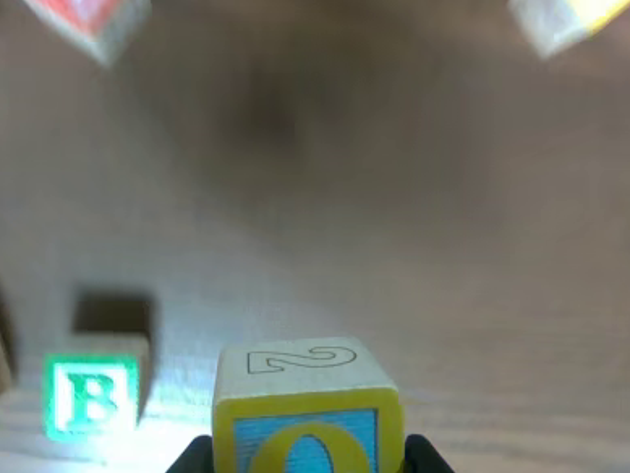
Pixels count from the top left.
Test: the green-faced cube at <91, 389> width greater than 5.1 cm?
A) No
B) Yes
A
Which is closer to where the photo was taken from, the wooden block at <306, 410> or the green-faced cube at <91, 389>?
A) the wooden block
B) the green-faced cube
A
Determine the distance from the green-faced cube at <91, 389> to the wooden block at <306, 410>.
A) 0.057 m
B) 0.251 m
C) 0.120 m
C
